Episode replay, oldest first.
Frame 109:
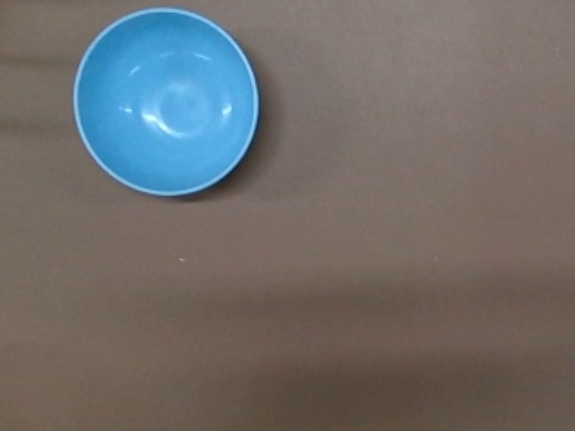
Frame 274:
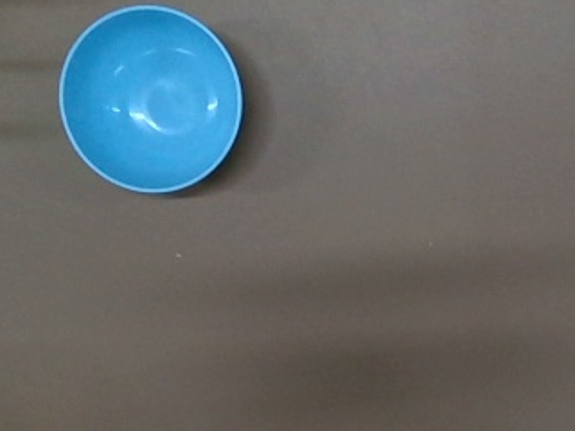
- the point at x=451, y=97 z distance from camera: 21.1 inches
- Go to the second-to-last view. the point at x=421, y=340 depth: 22.3 inches
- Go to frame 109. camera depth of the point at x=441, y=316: 22.1 inches
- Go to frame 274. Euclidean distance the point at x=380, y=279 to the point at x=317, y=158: 4.3 inches
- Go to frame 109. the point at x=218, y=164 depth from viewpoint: 21.6 inches
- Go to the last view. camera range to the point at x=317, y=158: 22.0 inches
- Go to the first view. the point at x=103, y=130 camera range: 21.6 inches
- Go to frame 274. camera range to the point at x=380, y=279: 22.2 inches
